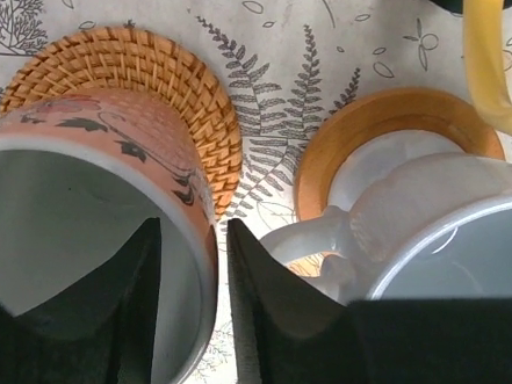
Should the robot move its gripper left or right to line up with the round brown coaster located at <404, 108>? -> right
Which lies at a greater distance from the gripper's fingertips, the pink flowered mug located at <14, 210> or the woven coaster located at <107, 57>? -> the woven coaster
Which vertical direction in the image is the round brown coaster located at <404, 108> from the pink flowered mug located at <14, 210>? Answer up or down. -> up
